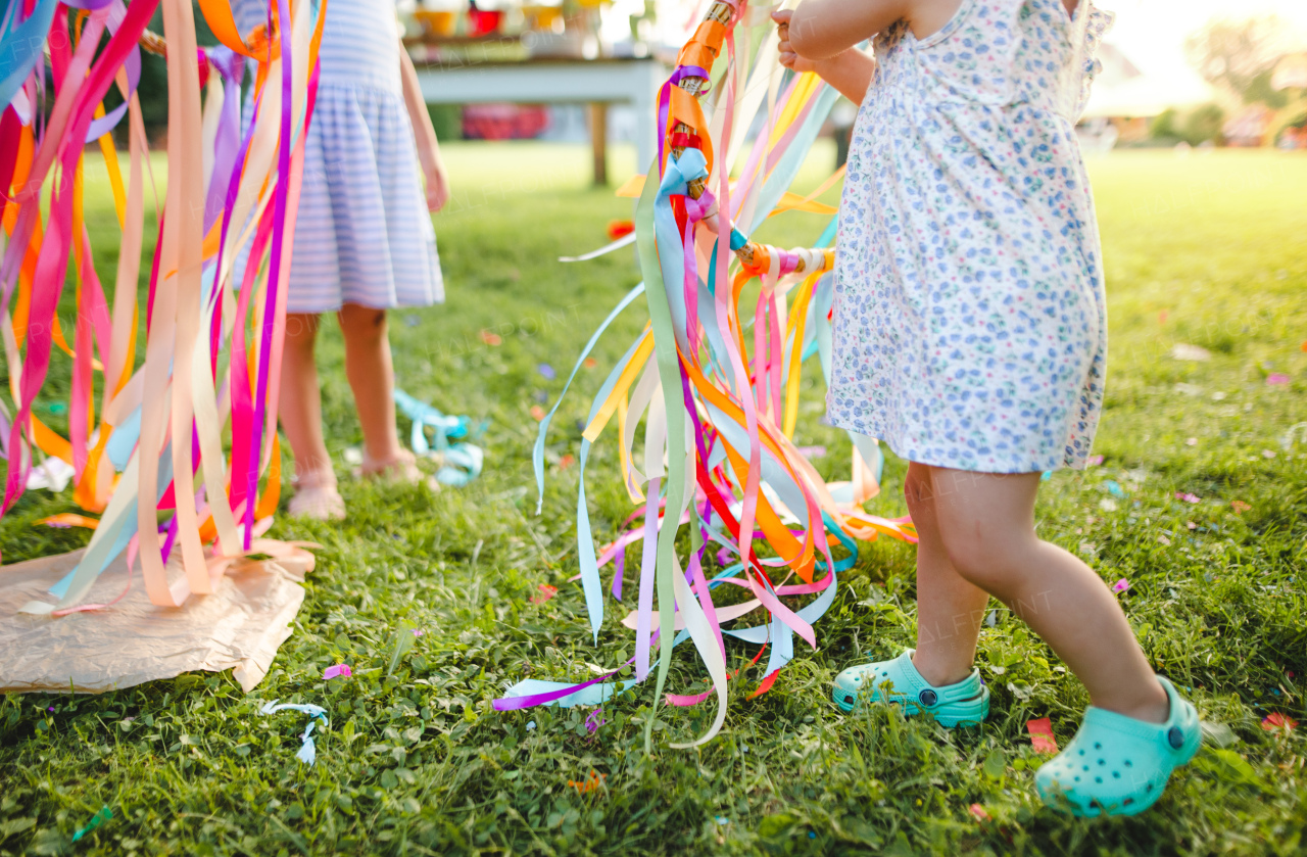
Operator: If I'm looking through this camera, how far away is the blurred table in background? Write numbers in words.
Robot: three hundred thirty-six centimetres
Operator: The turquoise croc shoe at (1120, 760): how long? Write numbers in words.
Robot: sixteen centimetres
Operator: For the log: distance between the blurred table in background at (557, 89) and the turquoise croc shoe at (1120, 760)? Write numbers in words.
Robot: two hundred eighty-six centimetres
